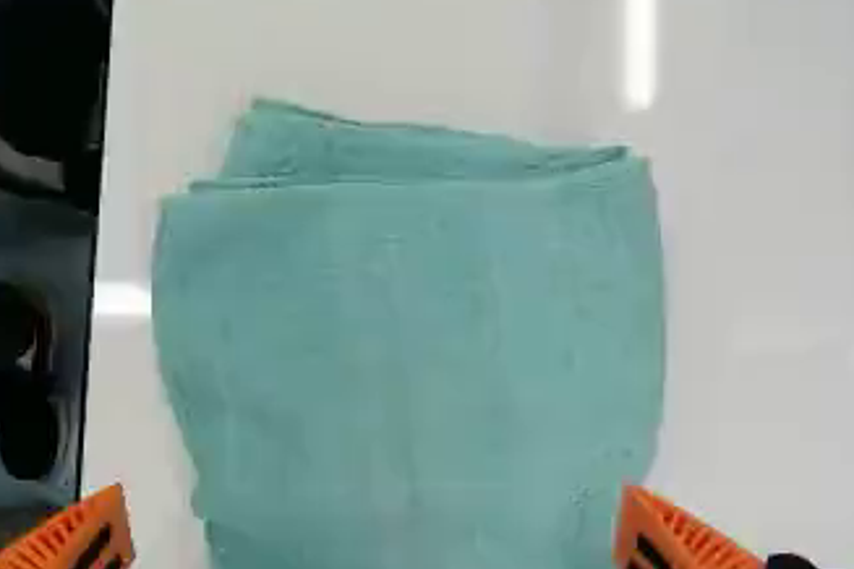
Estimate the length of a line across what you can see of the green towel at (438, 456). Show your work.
True size: about 16.9 cm
Edge pixels: (191, 456), (651, 456)
Size in pixels = 651 - 191 = 460 px
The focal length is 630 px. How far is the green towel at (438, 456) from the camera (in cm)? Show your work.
Distance = focal length * true size / size in pixels = 630 * 16.9 / 460 = 23.1 cm
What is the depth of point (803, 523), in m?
0.246
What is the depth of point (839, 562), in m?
0.245
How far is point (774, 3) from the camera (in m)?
0.266
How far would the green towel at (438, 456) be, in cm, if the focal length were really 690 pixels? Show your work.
Distance = focal length * true size / size in pixels = 690 * 16.9 / 460 = 25.3 cm
